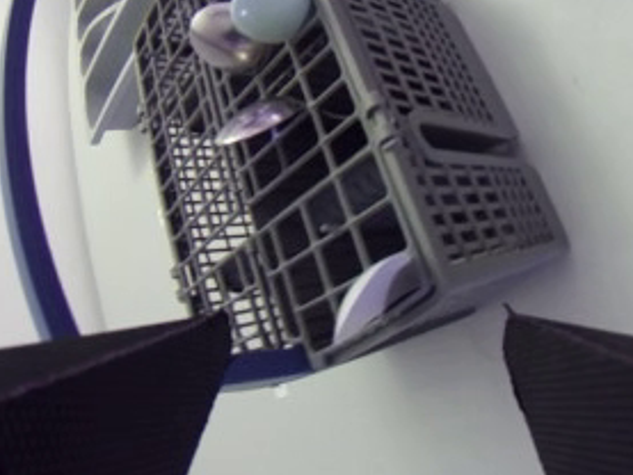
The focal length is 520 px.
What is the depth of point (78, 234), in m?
0.705
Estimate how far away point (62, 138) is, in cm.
76.3
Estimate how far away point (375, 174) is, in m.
0.168
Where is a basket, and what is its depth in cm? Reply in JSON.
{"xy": [391, 174], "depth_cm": 15.7}
